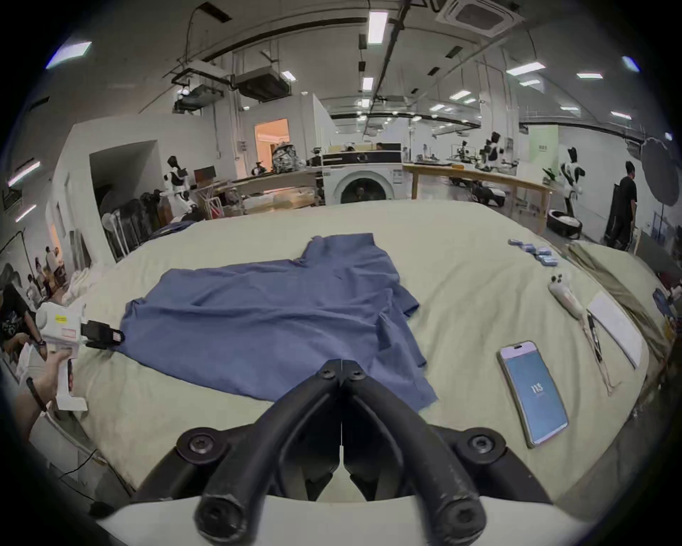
Question: Who's farther from the camera here, the point at (179, 156) or the point at (358, 105)?
Answer: The point at (358, 105).

Question: At what distance from the camera does the point at (207, 175) appear (feet)?
Answer: 14.0 feet.

Question: the point at (207, 246) further than 3 feet from cam
Answer: No.

Question: How far back from the lens is the point at (471, 220) (feet)?
Answer: 2.2 feet.

Question: Checking: how far is the point at (452, 269) from my camera right now (feet)?
Answer: 1.3 feet.

